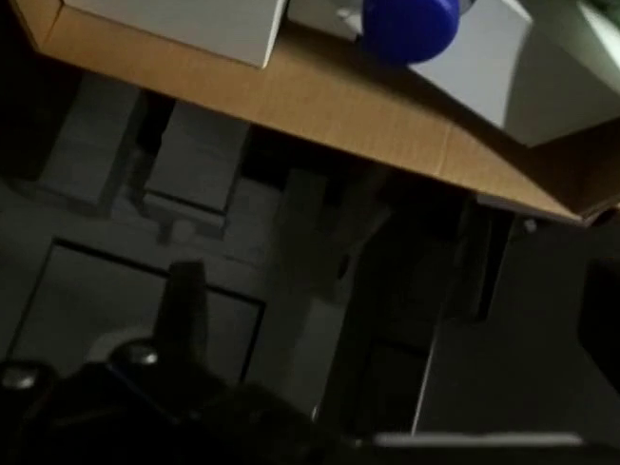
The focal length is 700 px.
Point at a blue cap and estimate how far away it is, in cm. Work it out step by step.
Pixel: (410, 3)
Endpoints: (362, 9), (459, 9)
Size in pixels = 459 - 362 = 97 px
Real size ≈ 2.9 cm
Depth = focal length · real size / size in pixels = 700 · 2.9 / 97 = 20.9 cm
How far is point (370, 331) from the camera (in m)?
2.554
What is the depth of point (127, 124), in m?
3.257
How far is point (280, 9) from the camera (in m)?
0.424
